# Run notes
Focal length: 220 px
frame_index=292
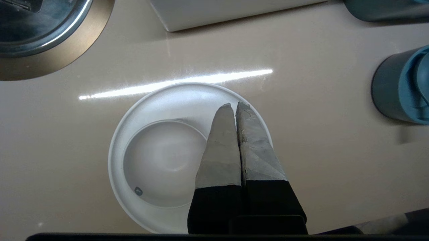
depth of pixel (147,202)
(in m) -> About 0.275 m.
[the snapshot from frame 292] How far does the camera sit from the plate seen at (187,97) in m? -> About 0.329 m.
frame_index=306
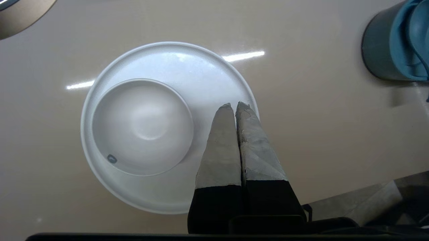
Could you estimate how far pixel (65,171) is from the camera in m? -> About 0.312 m.
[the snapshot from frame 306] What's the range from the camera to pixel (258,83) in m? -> About 0.339 m.
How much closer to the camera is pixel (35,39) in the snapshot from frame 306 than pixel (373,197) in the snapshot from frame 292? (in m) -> 0.112 m.
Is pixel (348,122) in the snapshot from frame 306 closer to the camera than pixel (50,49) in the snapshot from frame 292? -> No.
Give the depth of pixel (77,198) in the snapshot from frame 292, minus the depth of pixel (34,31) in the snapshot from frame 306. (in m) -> 0.044 m.
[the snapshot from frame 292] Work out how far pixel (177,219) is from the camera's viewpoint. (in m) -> About 0.345 m.
